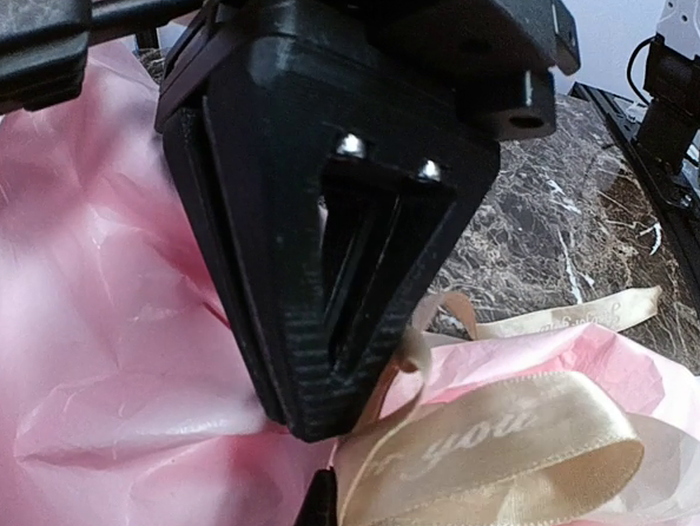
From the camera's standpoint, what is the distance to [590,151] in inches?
14.28

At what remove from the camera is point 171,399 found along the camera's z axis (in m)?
0.103

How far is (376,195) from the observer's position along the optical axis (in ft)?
0.311

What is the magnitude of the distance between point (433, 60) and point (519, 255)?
20.7cm

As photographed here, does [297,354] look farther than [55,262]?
No

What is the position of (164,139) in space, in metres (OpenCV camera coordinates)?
(-0.046, -0.031, 0.090)

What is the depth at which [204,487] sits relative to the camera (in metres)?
0.101

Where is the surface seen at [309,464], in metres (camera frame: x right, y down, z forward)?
(-0.011, 0.059, 0.108)

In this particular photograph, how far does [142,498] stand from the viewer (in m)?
0.095

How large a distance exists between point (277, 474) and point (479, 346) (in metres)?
0.079

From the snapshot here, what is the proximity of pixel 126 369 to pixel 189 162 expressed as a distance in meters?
0.072

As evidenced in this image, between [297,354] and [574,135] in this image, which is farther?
[574,135]

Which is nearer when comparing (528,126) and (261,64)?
(261,64)

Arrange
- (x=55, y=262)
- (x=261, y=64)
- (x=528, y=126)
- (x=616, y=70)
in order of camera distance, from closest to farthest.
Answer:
(x=261, y=64), (x=528, y=126), (x=55, y=262), (x=616, y=70)

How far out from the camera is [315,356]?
0.074m

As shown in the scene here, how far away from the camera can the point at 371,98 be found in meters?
0.066

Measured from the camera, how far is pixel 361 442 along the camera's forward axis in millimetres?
80

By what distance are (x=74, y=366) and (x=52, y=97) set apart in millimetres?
80

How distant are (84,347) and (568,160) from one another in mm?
397

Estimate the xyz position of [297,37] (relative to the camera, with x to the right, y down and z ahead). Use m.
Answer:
(-0.008, -0.034, 0.054)

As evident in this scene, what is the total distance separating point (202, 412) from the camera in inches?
4.07

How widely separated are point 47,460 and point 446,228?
0.396 ft

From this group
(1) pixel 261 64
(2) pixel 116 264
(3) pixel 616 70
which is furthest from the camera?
(3) pixel 616 70
